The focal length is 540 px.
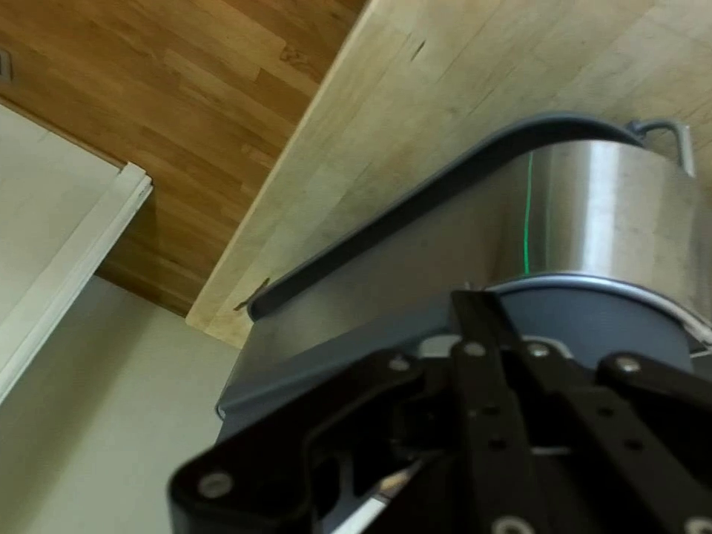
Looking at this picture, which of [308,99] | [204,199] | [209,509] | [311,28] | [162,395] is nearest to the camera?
[209,509]

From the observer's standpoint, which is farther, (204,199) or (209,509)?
(204,199)

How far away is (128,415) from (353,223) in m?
2.522

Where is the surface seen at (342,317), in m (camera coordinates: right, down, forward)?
(-0.007, 0.025, 0.272)

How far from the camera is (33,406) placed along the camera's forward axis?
238.3 centimetres

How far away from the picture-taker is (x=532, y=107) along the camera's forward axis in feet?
0.848

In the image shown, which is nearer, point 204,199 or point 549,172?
point 549,172

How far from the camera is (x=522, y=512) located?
71mm

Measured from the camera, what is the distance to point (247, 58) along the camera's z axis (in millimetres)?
1426

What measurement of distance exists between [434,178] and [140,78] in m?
1.578

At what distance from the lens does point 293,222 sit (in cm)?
38.3

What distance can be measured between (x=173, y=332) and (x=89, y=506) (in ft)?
2.803

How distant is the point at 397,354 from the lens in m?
0.121

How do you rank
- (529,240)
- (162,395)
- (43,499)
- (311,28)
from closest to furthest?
(529,240)
(311,28)
(43,499)
(162,395)

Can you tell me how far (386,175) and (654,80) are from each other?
0.145m

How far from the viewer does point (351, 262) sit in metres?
0.306

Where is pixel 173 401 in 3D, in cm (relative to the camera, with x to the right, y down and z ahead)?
(-88.2, 65.4, 267.0)

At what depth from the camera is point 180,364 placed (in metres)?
2.762

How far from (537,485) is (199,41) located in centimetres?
154.6

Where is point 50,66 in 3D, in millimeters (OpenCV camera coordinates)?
(-909, -599, 1659)

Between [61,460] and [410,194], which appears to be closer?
[410,194]

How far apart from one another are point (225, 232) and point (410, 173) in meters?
1.893

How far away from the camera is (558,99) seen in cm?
25.2
